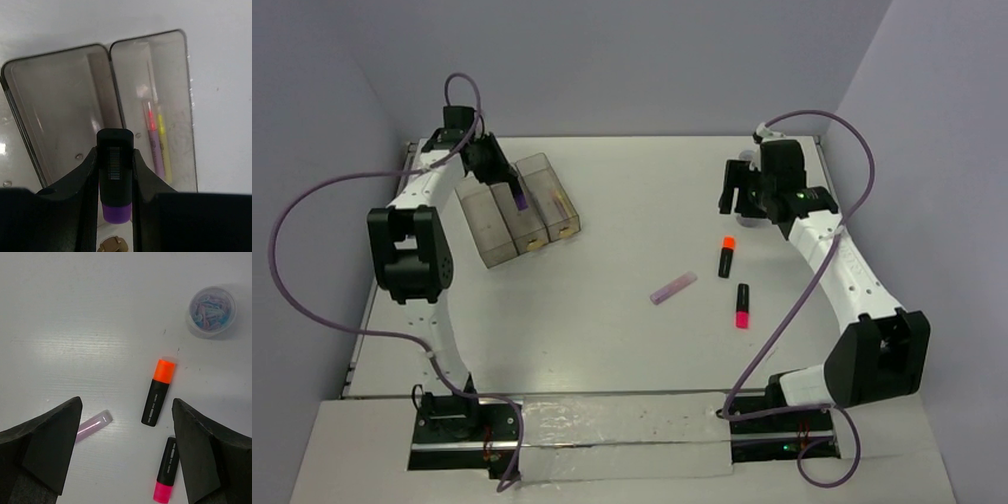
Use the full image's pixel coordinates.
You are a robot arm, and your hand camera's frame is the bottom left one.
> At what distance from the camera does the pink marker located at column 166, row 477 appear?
It's about 0.320 m away.
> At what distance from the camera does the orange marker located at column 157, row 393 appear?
It's about 0.314 m away.
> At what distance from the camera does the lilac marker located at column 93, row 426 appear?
It's about 0.354 m away.
